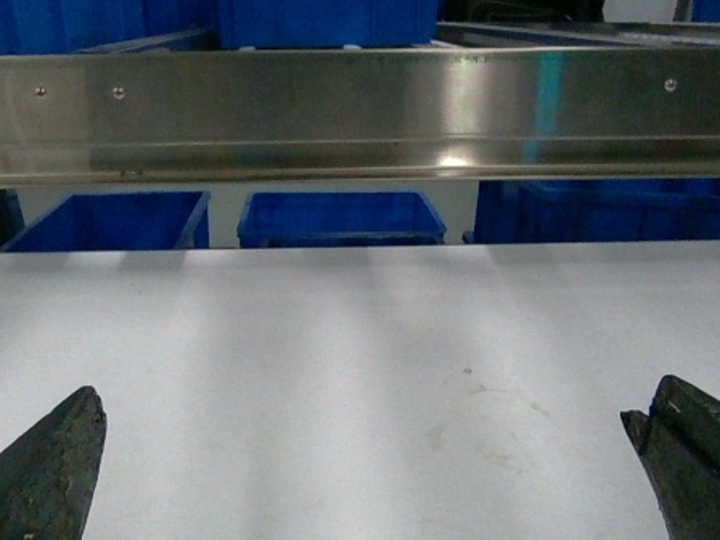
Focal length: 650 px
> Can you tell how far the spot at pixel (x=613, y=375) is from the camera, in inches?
approx. 17.6 inches
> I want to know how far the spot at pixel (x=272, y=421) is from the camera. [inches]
approx. 15.6 inches
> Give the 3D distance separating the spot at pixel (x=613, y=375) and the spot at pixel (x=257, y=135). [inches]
approx. 12.0 inches
